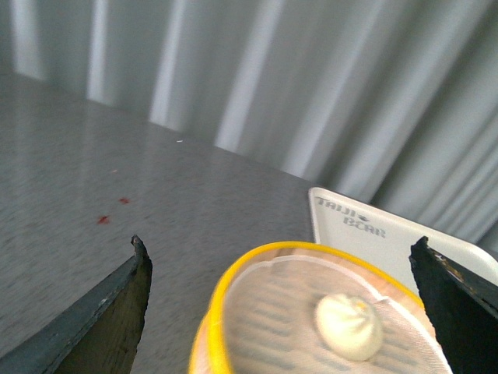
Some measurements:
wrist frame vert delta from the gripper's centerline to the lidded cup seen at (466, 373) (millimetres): Not in this picture.
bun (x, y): (348, 326)
